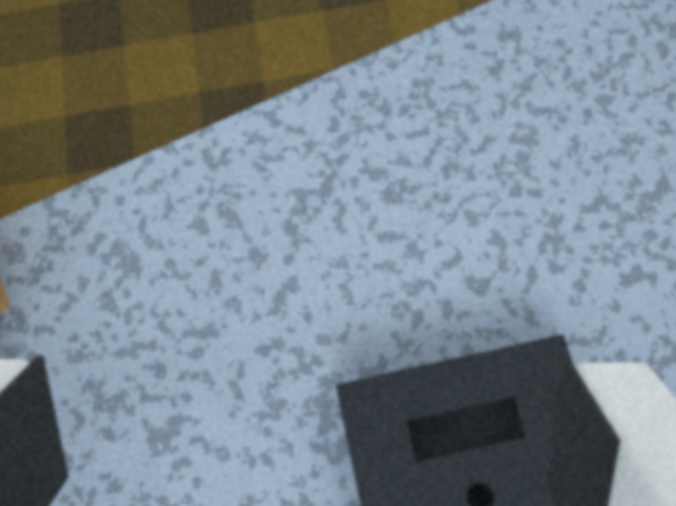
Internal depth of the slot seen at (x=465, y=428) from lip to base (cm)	0.8cm
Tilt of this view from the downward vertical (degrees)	20 degrees
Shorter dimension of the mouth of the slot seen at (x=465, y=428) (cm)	1.3cm
